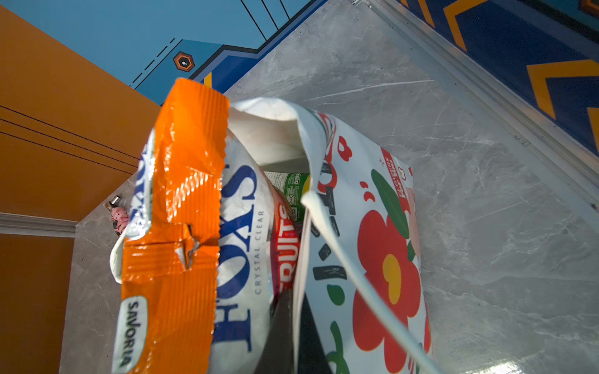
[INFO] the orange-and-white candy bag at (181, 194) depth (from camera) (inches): 2.9
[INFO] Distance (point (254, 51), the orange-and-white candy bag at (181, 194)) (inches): 22.8
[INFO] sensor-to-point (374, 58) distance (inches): 15.8
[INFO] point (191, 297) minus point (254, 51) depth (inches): -19.0
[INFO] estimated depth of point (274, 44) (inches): 21.8
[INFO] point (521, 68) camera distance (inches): 11.8
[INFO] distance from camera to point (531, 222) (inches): 9.6
